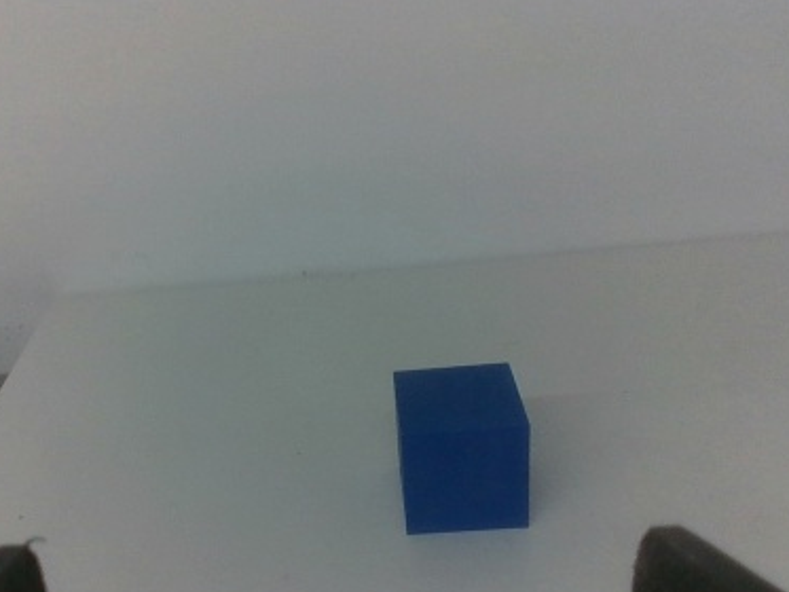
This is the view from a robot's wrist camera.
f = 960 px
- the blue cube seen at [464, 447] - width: 5.0 centimeters.
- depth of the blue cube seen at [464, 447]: 37.3 centimeters.
